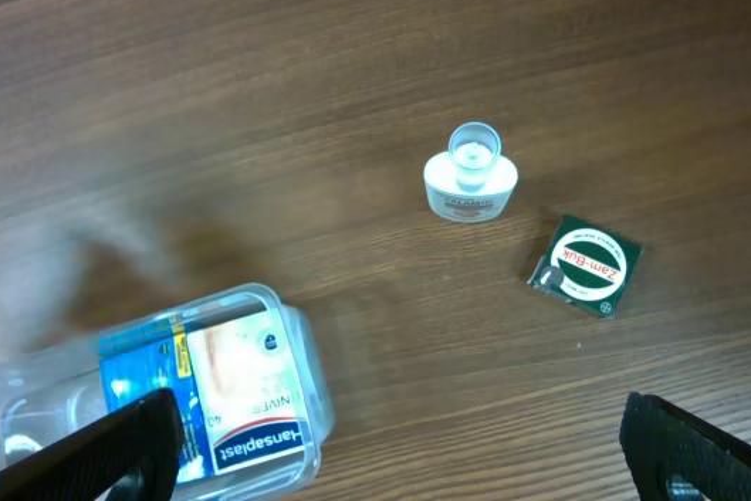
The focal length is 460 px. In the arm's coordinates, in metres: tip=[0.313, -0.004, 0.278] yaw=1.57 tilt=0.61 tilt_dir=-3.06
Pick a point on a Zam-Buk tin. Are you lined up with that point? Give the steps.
Zam-Buk tin: pixel (585, 267)
Where the gripper would land if lowered vertically: (434, 349)
Offset right in the picture ≈ 0.118 m
Offset up in the picture ≈ 0.064 m
Picture right, in the arm's axes = (cos(yaw), sin(yaw)) = (cos(1.57), sin(1.57)) = (0.001, 1.000)
Picture up, in the arm's axes = (-sin(yaw), cos(yaw)) = (-1.000, 0.001)
Move = offset right * picture right + offset up * picture up = 0.118 * (0.001, 1.000) + 0.064 * (-1.000, 0.001) = (-0.064, 0.118) m
New position = tip + move = (0.313, -0.004) + (-0.064, 0.118) = (0.249, 0.114) m
Distance to move = sqrt((-0.064)^2 + 0.118^2) = 0.134 m
Lined up (within 0.02 m)? 0.134 >= 0.02, so no
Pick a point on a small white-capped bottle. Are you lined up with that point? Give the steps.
Small white-capped bottle: pixel (469, 171)
Where the gripper would land if lowered vertically: (434, 349)
Offset right in the picture ≈ 0.024 m
Offset up in the picture ≈ 0.111 m
Picture right, in the arm's axes = (cos(yaw), sin(yaw)) = (cos(1.57), sin(1.57)) = (0.001, 1.000)
Picture up, in the arm's axes = (-sin(yaw), cos(yaw)) = (-1.000, 0.001)
Move = offset right * picture right + offset up * picture up = 0.024 * (0.001, 1.000) + 0.111 * (-1.000, 0.001) = (-0.111, 0.024) m
New position = tip + move = (0.313, -0.004) + (-0.111, 0.024) = (0.202, 0.020) m
Distance to move = sqrt((-0.111)^2 + 0.024^2) = 0.114 m
Lined up (within 0.02 m)? 0.114 >= 0.02, so no
